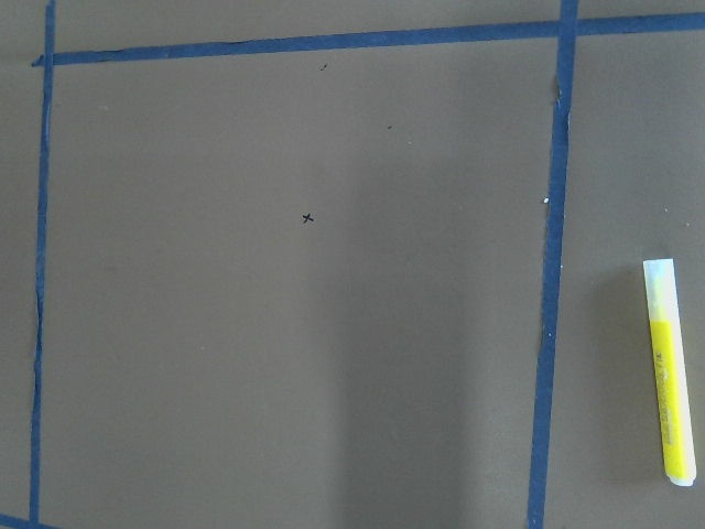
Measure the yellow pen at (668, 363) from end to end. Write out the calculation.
True size: about 13.2 cm
Opposite edges: (657, 260), (682, 485)
Size in the image = sqrt((682 - 657)^2 + (485 - 260)^2) = 226 px
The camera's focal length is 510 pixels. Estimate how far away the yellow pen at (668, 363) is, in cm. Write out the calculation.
Depth = focal length * true size / size in the image = 510 * 13.2 / 226 = 29.8 cm
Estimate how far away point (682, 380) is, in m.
0.298
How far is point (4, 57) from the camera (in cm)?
43.5
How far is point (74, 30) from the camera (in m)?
0.415
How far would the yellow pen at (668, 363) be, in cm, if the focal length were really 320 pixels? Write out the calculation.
Depth = focal length * true size / size in the image = 320 * 13.2 / 226 = 18.7 cm
